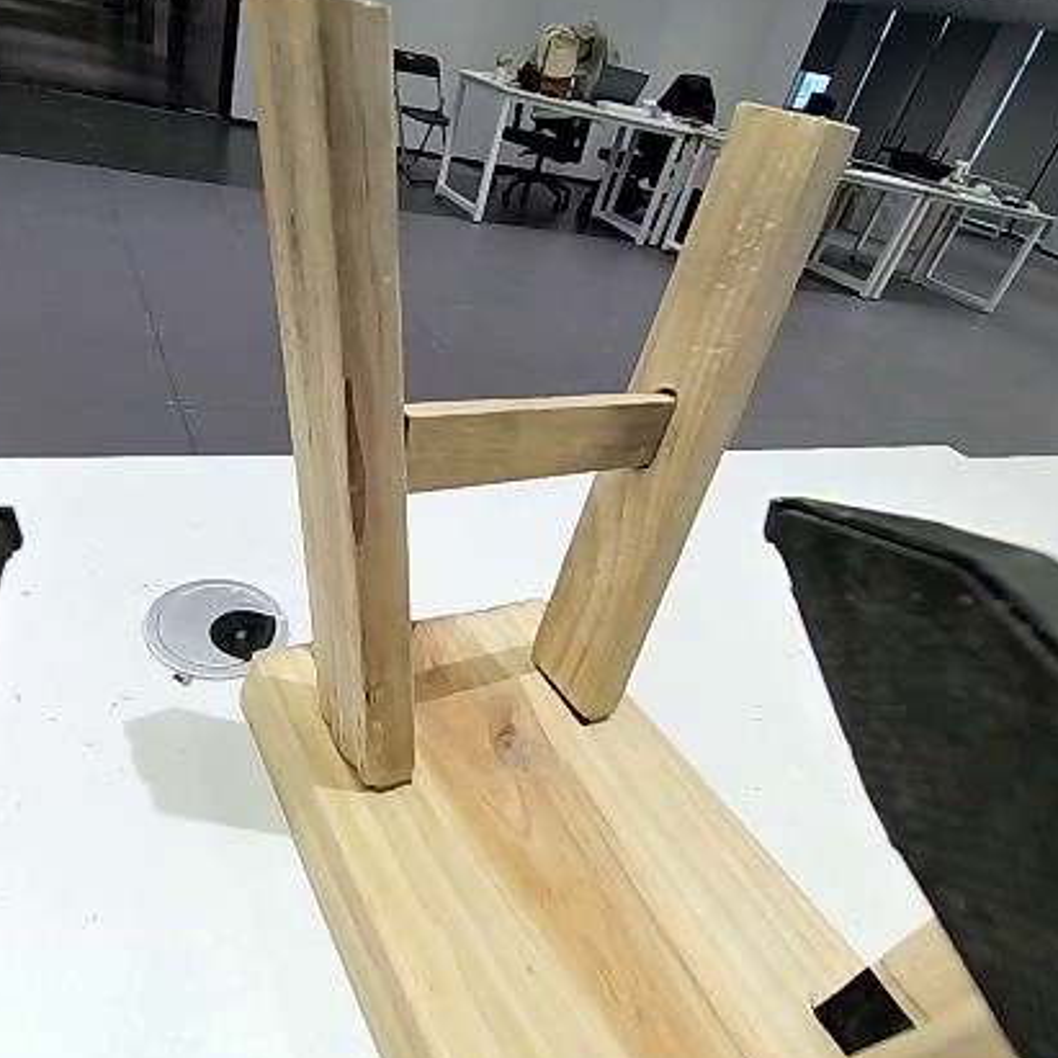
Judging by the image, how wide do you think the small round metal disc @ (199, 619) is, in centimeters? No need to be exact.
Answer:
About 6cm across.
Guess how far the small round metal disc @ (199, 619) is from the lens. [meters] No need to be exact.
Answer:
About 0.33m from the camera.
